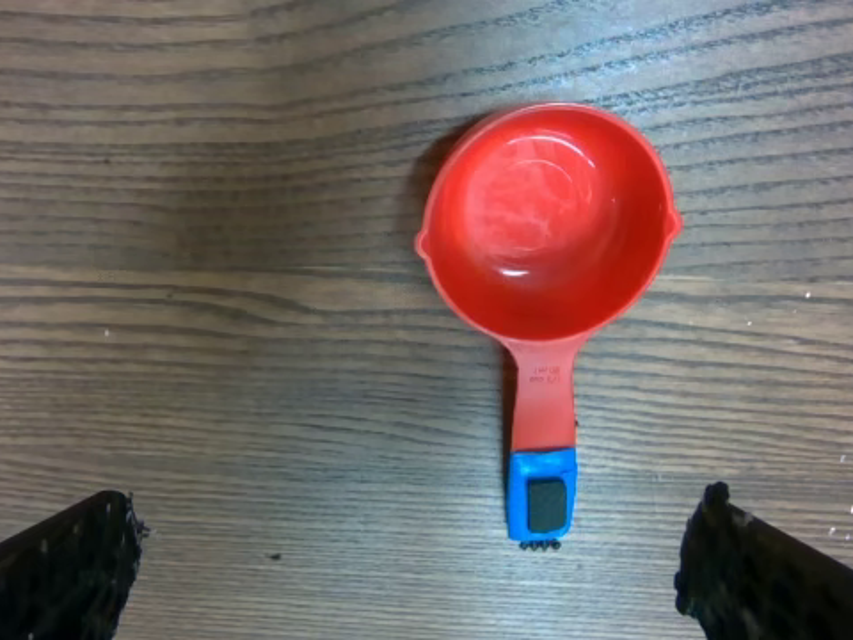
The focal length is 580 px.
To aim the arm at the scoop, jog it 0.040m right and 0.024m up.
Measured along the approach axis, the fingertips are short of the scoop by 0.096m.
